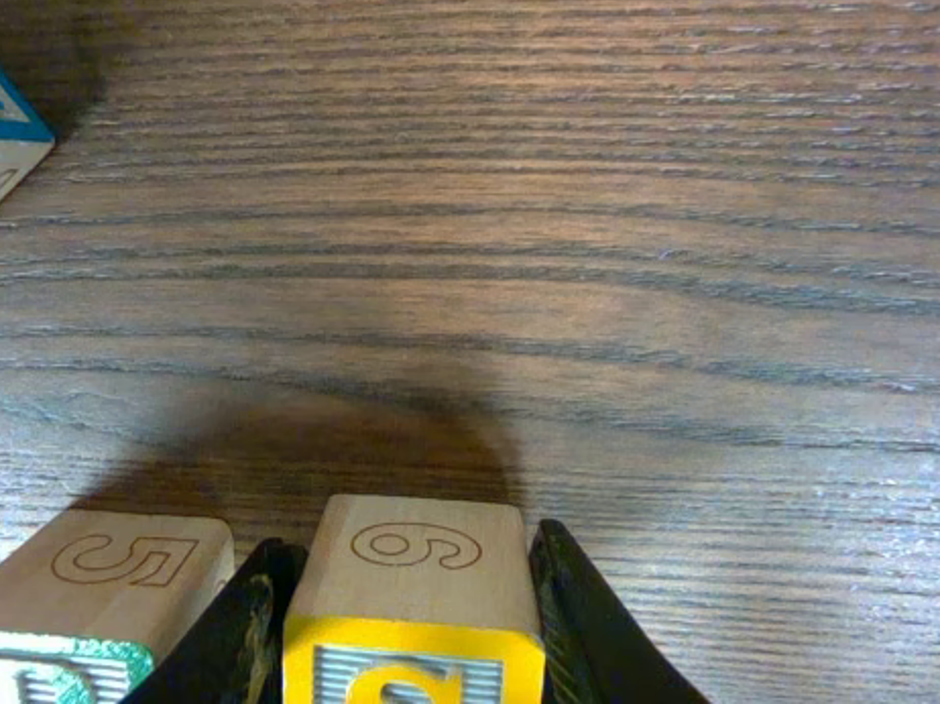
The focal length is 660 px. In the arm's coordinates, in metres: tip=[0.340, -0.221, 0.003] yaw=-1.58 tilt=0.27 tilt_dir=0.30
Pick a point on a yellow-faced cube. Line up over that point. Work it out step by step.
Yellow-faced cube: at (416, 615)
Spot straight below the gripper: (389, 572)
Error right in the image ≈ 0.005 m
Error up in the image ≈ 0.007 m (as if seen from straight overhead; perspective puts the point's pixel below the landing spot)
Image right, in the arm's axes = (cos(yaw), sin(yaw)) = (cos(-1.58), sin(-1.58)) = (-0.009, -1.000)
Image up, in the arm's axes = (-sin(yaw), cos(yaw)) = (1.000, -0.009)
Move = error right × image right + error up × image up = 0.005 × (-0.009, -1.000) + 0.007 × (1.000, -0.009) = (0.007, -0.005) m
Target = tip + move = (0.340, -0.221) + (0.007, -0.005) = (0.347, -0.226) m
Length of the move = √(0.007² + (-0.005)²) = 0.009 m
Lined up before the move (within 0.02 m)? 0.009 < 0.02, so yes
